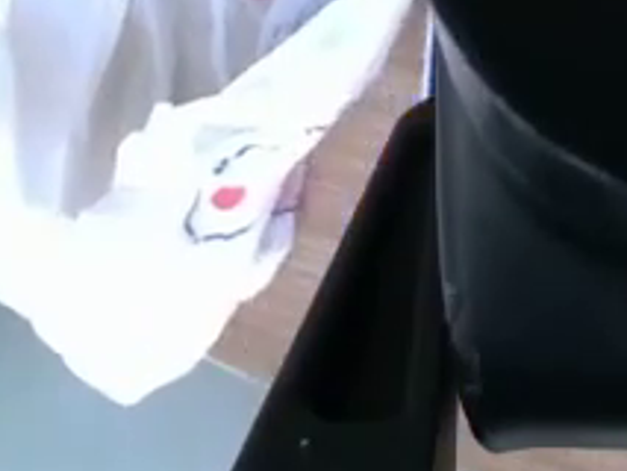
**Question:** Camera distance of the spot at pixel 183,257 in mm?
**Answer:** 362 mm

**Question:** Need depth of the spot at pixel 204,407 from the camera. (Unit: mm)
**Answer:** 1559 mm

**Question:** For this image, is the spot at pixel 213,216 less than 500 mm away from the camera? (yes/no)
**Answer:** yes

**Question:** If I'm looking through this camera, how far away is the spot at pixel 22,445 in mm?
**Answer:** 1878 mm

